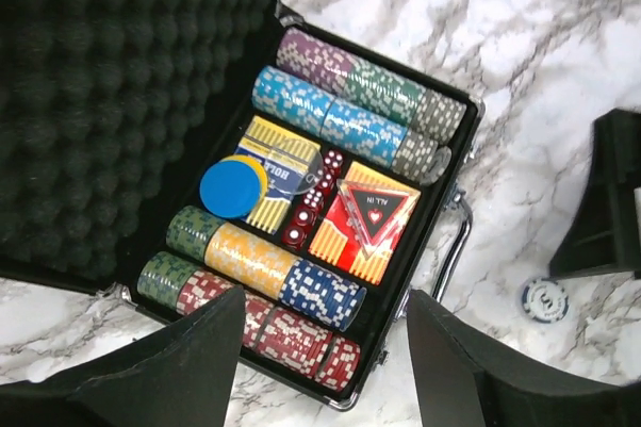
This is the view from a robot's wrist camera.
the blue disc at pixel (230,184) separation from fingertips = 9.0in.
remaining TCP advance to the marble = 13.7in.
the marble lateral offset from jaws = 8.8in right.
